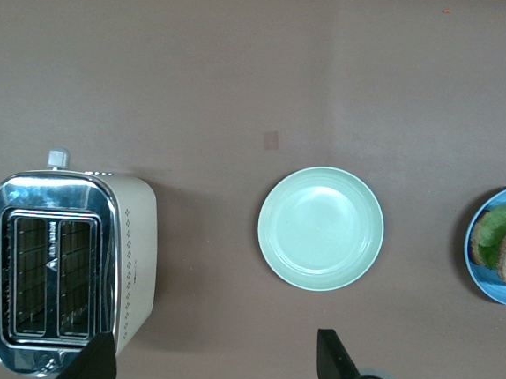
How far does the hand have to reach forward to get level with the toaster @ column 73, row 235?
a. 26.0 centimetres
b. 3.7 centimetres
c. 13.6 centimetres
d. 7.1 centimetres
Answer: a.
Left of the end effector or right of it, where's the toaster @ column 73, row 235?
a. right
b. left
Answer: b.
